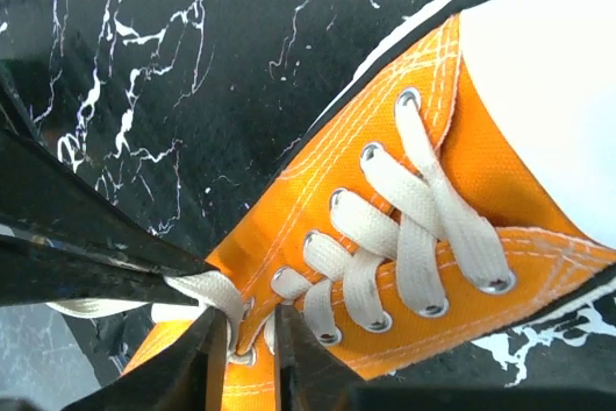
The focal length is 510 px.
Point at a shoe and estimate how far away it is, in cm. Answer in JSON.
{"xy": [535, 144], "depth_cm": 10.3}
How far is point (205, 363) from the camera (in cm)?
9.8
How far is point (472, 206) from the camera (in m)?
0.12
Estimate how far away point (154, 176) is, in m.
0.28
